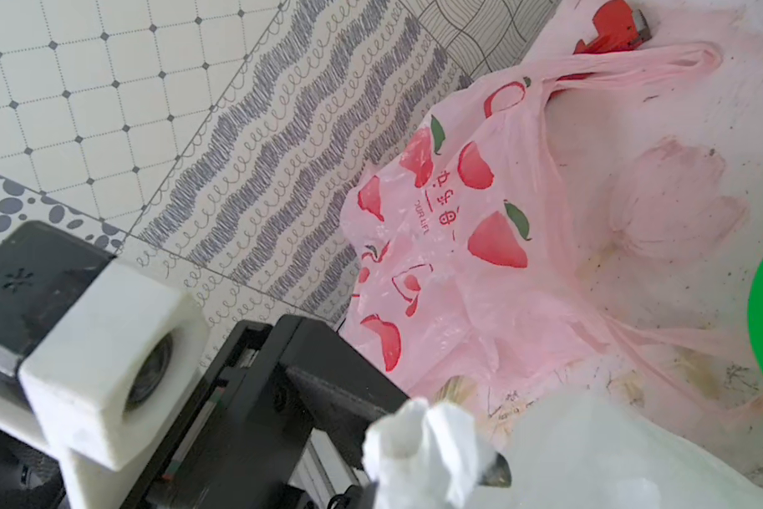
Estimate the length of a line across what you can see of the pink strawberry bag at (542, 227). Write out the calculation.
Real span ≈ 26.6 cm
Edges: (527, 61), (557, 374)
Apparent span = sqrt((557 - 527)^2 + (374 - 61)^2) = 314 px
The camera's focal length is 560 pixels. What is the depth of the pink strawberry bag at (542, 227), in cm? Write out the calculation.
Distance = focal length * real span / apparent span = 560 * 26.6 / 314 = 47.4 cm
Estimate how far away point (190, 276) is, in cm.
61.9
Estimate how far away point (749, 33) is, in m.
0.50
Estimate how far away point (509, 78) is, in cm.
53.1
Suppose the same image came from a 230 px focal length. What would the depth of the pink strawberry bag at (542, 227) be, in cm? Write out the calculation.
Distance = focal length * real span / apparent span = 230 * 26.6 / 314 = 19.5 cm
